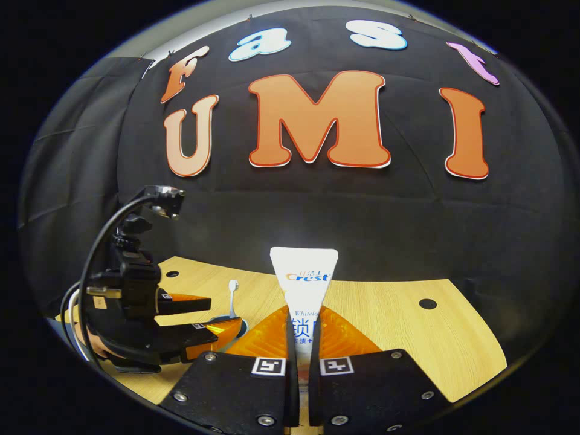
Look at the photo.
What depth would a depth sensor at the camera report for point <376, 182>?
(A) 14.4 cm
(B) 24.9 cm
(C) 42.9 cm
=> (C) 42.9 cm
what depth is the white toothpaste tube at <304, 284> at
(A) 13.8 cm
(B) 22.1 cm
=> (A) 13.8 cm
camera to point <412, 237> longer than camera to point <171, 101>?
(A) Yes
(B) No
=> (B) No
Distance from camera to point <337, 225>: does it exceed 90 cm?
(A) Yes
(B) No
=> (B) No
